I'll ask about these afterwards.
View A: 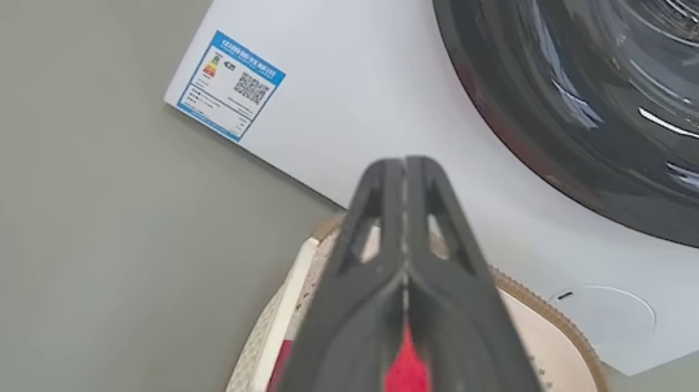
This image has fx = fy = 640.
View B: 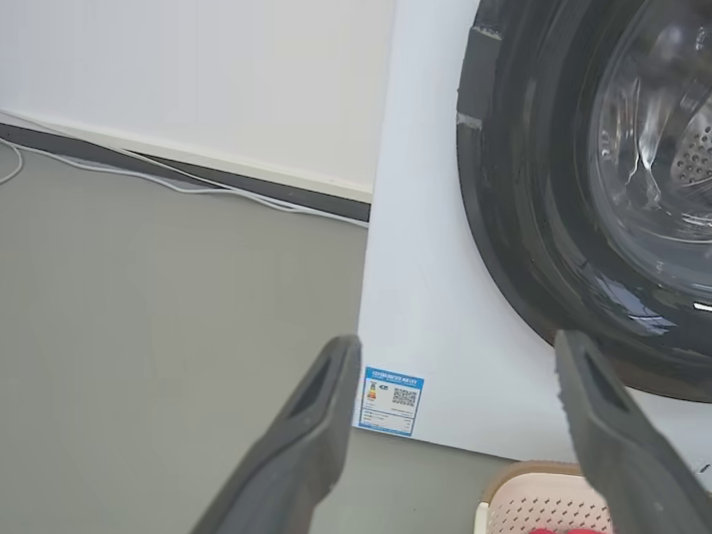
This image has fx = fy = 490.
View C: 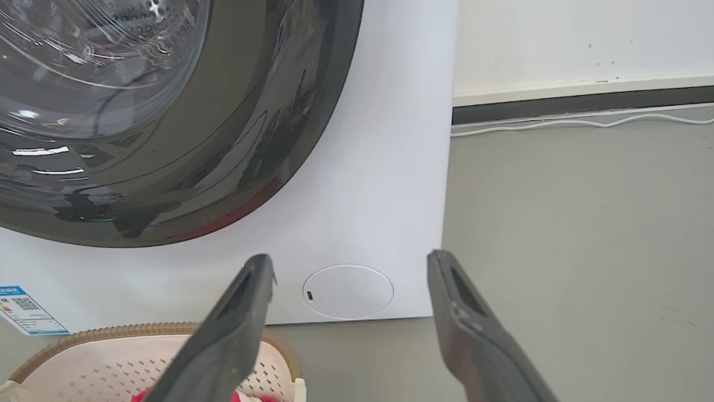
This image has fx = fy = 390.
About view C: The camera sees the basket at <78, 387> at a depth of 40.7 centimetres.
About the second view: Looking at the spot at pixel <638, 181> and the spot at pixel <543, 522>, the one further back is the spot at pixel <543, 522>.
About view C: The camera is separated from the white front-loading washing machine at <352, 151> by 34.7 centimetres.
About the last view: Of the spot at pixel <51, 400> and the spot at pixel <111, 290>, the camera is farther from the spot at pixel <111, 290>.
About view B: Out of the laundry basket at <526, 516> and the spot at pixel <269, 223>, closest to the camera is the laundry basket at <526, 516>.
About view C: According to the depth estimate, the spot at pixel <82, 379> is 40.8 centimetres from the camera.
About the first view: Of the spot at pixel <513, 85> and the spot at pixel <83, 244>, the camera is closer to the spot at pixel <513, 85>.
